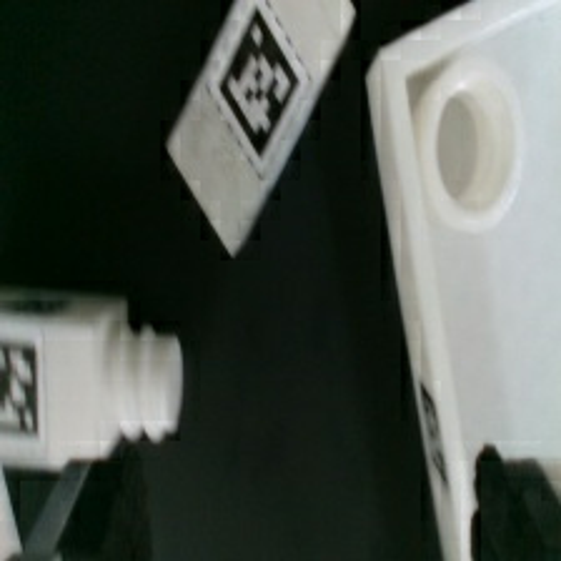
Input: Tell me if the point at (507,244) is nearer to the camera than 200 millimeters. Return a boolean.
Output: True
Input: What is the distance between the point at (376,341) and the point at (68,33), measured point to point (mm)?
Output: 149 millimeters
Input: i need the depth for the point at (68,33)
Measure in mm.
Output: 166 millimeters
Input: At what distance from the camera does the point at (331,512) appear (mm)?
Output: 175 millimeters
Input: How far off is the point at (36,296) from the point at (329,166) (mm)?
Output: 128 millimeters
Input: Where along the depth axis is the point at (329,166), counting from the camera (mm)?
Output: 164 millimeters
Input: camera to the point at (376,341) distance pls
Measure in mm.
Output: 169 millimeters
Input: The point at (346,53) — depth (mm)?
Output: 160 millimeters
